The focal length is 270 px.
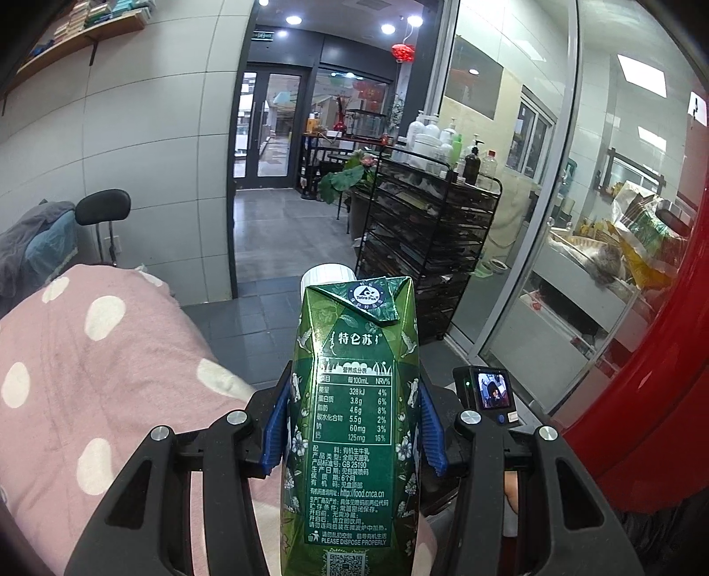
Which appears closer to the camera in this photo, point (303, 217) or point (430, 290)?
point (430, 290)

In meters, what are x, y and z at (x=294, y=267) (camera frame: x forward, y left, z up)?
(2.104, 0.485, 0.237)

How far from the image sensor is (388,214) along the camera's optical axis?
122.2 centimetres

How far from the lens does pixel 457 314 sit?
151.1 cm

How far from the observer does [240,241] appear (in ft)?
7.742

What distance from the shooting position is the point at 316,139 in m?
3.754

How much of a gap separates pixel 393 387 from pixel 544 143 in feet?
9.993

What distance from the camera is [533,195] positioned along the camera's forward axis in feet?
6.968

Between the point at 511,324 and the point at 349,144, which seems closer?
the point at 511,324

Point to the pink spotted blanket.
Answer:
[89, 355]

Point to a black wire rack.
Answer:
(426, 248)

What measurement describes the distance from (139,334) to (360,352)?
0.283m

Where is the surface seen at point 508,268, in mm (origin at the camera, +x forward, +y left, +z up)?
(2415, -1522, 297)

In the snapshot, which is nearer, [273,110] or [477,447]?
[477,447]

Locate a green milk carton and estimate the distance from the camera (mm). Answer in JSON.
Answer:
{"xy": [355, 408], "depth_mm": 83}

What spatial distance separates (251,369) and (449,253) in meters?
0.964

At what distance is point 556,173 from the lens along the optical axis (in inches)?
29.33

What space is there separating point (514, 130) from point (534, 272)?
4.813 feet

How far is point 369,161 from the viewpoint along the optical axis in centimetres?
227.4

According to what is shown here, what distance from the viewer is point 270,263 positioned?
2.095 m
